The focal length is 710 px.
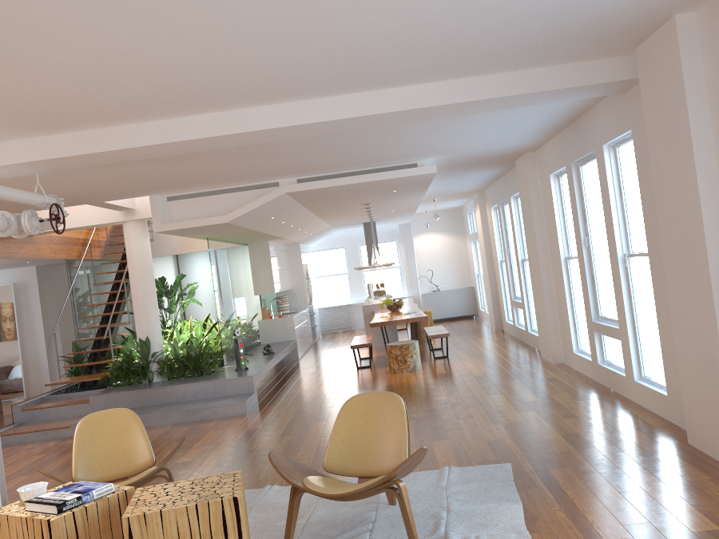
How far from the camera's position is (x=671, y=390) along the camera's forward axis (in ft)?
18.0

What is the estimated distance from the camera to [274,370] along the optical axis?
1201cm

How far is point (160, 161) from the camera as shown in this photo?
6.38m

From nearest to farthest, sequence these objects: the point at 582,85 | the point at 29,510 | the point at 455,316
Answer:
the point at 29,510
the point at 582,85
the point at 455,316

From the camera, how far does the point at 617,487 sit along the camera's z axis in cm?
429

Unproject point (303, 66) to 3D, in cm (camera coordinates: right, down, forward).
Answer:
(-35, -125, 436)

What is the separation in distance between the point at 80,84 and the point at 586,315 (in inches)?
219

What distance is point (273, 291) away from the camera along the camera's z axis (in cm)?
1323

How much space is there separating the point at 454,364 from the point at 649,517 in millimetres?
6285

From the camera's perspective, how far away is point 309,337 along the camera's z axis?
50.1 feet

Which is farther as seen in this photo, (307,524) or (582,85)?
(582,85)

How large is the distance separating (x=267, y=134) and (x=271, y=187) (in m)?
3.16

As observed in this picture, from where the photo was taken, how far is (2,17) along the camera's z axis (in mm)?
3081

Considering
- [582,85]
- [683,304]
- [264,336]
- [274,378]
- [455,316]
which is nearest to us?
[683,304]

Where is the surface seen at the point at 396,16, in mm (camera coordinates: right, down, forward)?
(194, -1323, 3687)

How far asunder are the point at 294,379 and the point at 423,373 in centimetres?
212

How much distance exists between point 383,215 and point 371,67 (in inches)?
385

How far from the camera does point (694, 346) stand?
464cm

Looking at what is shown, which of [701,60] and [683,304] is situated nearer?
[701,60]

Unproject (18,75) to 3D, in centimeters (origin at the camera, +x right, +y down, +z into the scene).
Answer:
(-185, -105, 385)

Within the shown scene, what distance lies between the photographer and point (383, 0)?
11.3 ft

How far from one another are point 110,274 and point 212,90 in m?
9.04

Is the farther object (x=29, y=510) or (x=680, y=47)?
(x=680, y=47)
